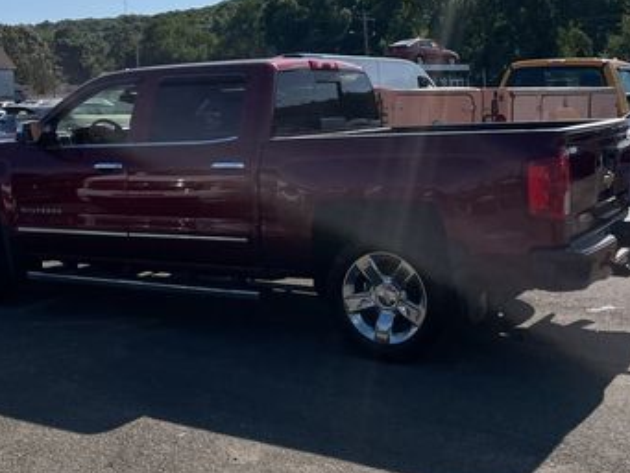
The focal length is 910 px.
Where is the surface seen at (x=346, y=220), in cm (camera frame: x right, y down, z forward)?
(20, -10, 578)

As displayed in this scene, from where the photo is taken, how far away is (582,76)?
14259mm

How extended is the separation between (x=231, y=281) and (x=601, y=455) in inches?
120

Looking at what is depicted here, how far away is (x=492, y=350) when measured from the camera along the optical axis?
236 inches

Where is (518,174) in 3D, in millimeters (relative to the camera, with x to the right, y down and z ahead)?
(1162, -354, 5216)

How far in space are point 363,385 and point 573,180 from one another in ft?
5.60

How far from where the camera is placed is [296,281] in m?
8.17

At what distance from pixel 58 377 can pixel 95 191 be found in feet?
5.66

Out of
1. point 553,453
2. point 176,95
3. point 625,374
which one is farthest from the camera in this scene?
point 176,95

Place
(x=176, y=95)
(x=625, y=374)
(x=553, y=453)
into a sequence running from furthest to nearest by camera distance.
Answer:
(x=176, y=95)
(x=625, y=374)
(x=553, y=453)

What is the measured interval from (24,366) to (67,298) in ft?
6.69

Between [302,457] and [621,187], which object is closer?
[302,457]

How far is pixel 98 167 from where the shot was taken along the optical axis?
6.83 meters

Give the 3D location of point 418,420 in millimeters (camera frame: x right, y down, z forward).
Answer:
(529, 936, 4762)

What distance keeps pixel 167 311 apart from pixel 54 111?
1805 mm

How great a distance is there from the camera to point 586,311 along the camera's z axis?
7.01 metres

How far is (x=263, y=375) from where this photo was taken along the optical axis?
18.3 feet

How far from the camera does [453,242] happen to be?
5430 mm

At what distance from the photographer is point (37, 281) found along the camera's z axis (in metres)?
7.87

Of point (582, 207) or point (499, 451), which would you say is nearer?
point (499, 451)

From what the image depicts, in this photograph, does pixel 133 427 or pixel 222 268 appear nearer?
pixel 133 427

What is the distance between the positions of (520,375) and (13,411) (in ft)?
9.46

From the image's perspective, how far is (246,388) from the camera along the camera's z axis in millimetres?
5348
